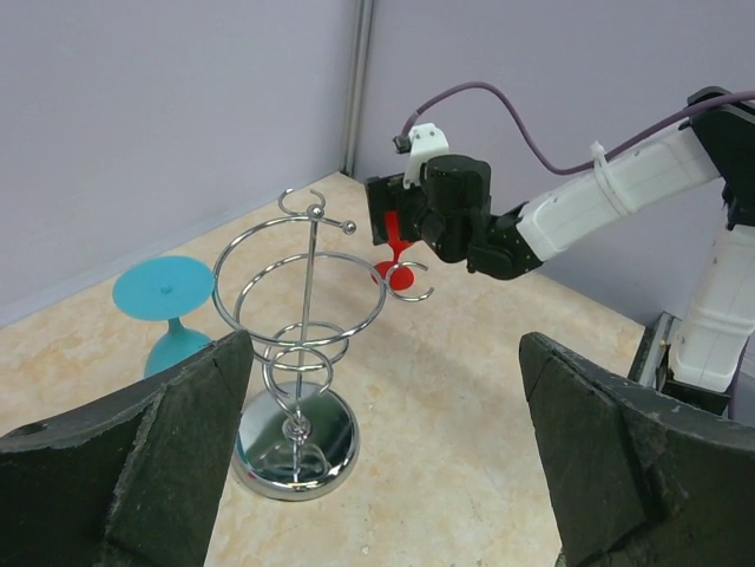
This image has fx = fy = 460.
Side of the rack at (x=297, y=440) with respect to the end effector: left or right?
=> left
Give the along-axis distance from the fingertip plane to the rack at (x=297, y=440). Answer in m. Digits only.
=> 0.117
